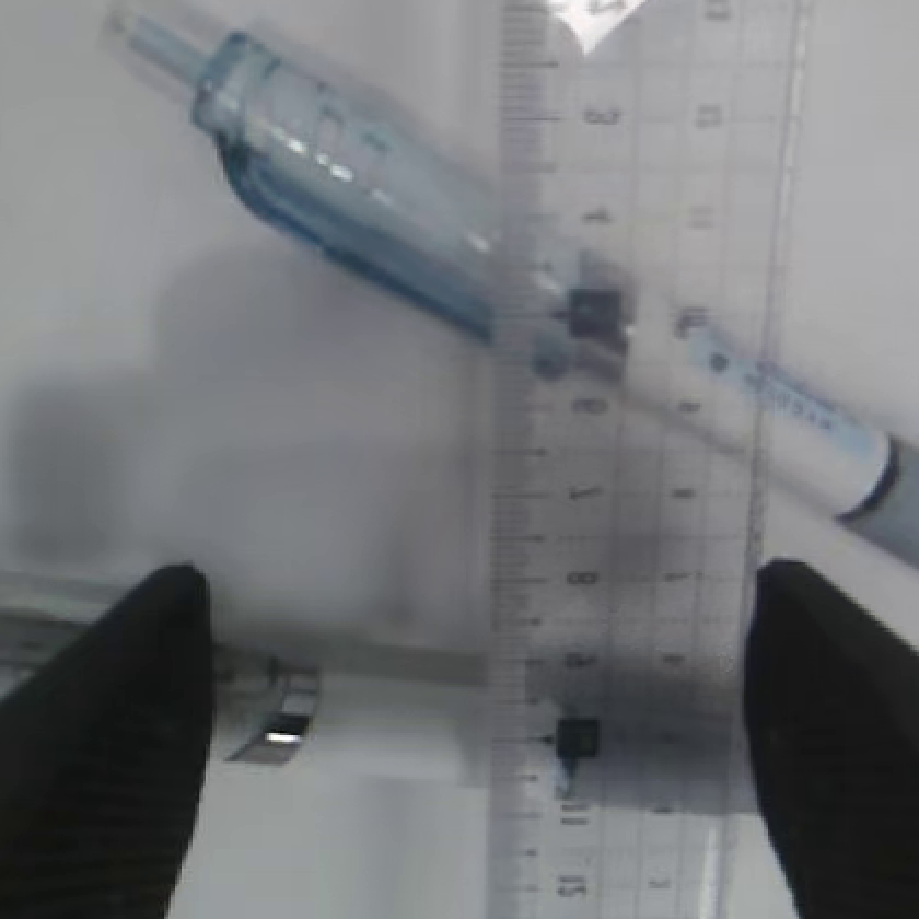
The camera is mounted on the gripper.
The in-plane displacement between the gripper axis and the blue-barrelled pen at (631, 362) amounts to 0.6 in to the right and 1.2 in up.
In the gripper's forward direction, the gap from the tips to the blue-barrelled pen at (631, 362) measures 0.2 in.
